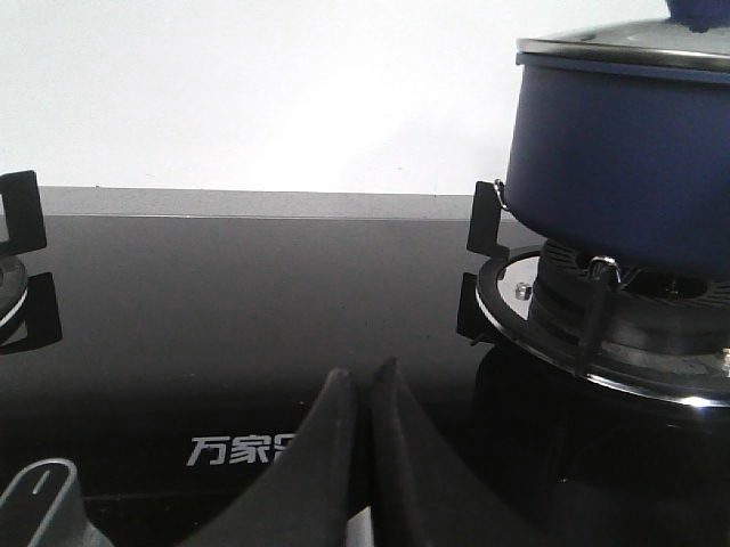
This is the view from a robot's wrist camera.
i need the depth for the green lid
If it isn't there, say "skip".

skip

Quick check: how far is the surface at (667, 403) from the surface at (324, 393)?

0.224m

Report the point-to-point distance between the surface at (189, 31) and the pot at (627, 160). If it isn't there, say "skip".

0.391m

